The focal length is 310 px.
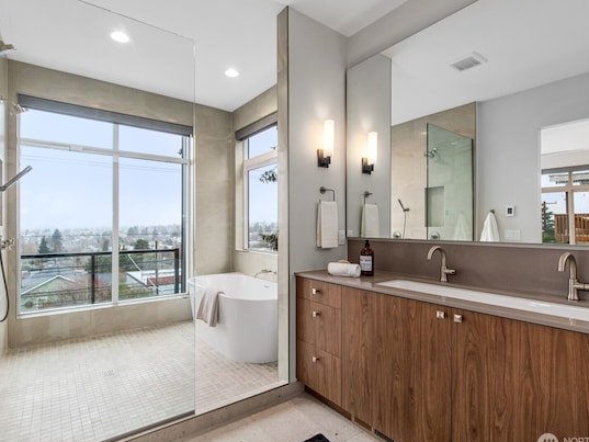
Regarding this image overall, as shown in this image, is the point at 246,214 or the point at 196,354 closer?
the point at 196,354

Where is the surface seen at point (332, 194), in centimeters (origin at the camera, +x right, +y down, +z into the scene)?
(32, -22, 262)

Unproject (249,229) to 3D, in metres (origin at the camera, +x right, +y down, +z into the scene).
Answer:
(-0.61, 0.12, 4.23)

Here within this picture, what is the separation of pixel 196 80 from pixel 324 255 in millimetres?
2398

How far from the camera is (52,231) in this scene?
6.28ft

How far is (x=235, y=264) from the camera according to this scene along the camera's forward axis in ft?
13.7

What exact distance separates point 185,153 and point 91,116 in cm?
64

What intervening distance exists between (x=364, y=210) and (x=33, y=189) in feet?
7.54

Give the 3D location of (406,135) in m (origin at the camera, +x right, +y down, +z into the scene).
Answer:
(0.81, -0.62, 2.33)

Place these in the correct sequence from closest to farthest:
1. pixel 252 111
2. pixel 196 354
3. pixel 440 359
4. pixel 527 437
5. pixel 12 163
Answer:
pixel 527 437, pixel 440 359, pixel 12 163, pixel 196 354, pixel 252 111

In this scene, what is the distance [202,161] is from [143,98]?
1.21 meters

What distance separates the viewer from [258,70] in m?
3.29

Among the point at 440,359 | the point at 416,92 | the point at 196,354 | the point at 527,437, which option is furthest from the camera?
the point at 196,354

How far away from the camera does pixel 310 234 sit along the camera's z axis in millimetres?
2485

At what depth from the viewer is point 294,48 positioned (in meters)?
2.41

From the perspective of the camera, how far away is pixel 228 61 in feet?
10.2

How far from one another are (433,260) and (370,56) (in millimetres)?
1657

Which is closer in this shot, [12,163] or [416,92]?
[12,163]

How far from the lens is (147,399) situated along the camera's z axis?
2.00 m

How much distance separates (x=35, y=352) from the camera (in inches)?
77.1

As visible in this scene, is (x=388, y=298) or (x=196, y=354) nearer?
(x=388, y=298)

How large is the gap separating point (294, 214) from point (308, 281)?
511 millimetres

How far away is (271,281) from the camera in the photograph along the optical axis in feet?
12.2
